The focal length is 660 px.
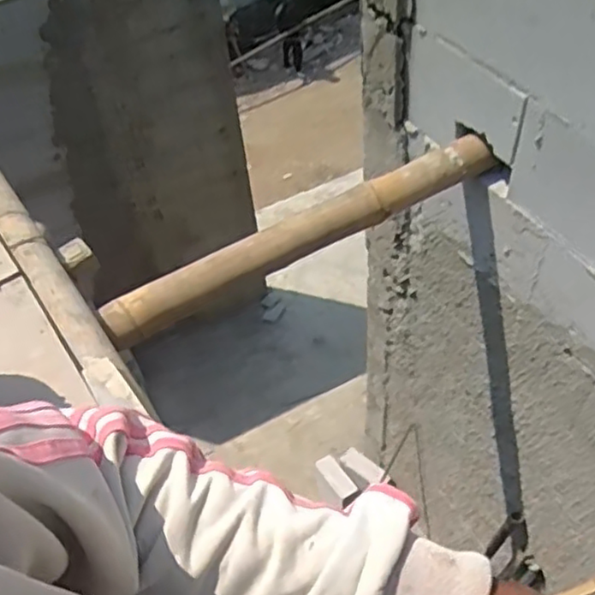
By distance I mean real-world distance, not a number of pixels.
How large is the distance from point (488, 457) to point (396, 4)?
43.42 inches

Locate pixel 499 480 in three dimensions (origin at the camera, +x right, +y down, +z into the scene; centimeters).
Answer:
(52.9, 47.9, 169.7)

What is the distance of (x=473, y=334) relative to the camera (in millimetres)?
1494

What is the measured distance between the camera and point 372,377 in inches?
86.28

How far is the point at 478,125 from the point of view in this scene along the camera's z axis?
3.863ft

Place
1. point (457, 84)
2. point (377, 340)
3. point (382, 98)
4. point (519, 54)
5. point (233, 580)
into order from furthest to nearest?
point (377, 340) > point (382, 98) > point (457, 84) > point (519, 54) > point (233, 580)

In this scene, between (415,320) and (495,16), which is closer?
(495,16)

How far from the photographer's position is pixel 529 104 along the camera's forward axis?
104.4cm

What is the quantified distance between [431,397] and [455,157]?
0.862 metres

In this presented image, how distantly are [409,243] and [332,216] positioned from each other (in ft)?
1.675

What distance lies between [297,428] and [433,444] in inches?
38.32

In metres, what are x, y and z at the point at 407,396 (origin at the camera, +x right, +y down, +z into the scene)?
(0.340, 0.306, 2.012)

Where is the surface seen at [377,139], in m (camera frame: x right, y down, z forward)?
(0.175, -0.346, 1.460)

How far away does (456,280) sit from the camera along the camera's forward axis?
1467mm

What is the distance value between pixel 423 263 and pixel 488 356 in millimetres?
266

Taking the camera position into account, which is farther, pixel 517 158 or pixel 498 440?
pixel 498 440

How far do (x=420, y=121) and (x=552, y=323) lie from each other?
18.56 inches

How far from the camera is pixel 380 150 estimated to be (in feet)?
4.802

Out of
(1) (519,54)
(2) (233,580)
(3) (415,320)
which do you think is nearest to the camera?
(2) (233,580)

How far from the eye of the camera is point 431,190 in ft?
3.894

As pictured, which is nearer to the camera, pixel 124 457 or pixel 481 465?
pixel 124 457

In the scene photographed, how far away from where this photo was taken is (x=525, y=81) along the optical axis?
104.1cm

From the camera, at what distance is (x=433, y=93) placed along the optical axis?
126.2cm
